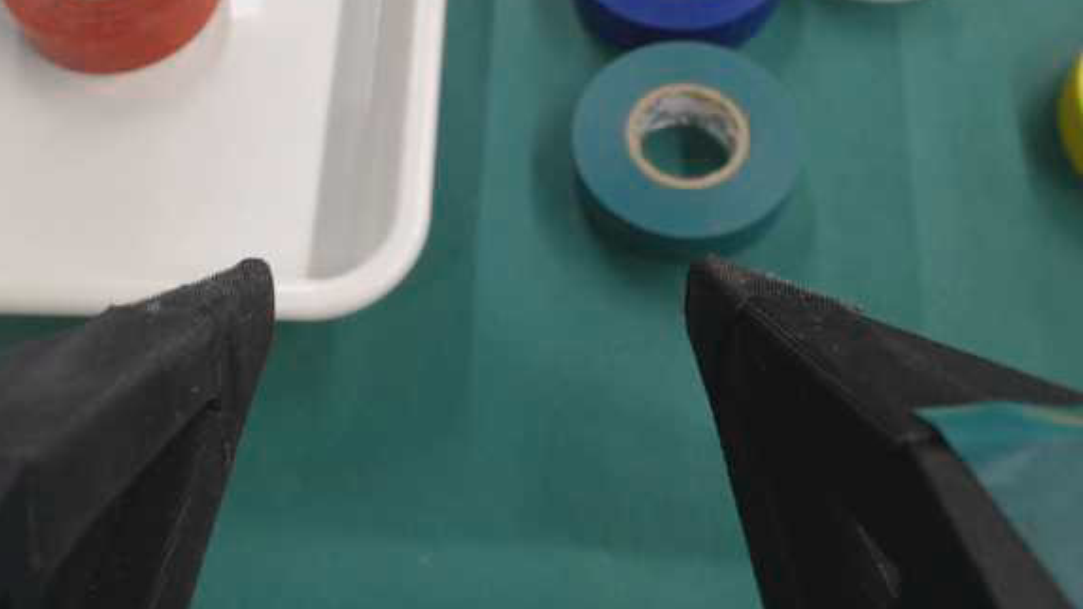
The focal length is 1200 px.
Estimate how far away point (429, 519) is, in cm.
34.2
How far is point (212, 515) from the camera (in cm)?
14.1
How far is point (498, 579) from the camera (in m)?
0.334
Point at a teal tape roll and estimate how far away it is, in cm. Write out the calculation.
Position in the image: (690, 87)
Opposite edges: (573, 149), (798, 149)
Size in pixels = 798 − 573 = 225 px
Actual size ≈ 6.9 cm
Distance = focal length × actual size ÷ size in pixels = 1200 × 6.9 ÷ 225 = 36.8 cm
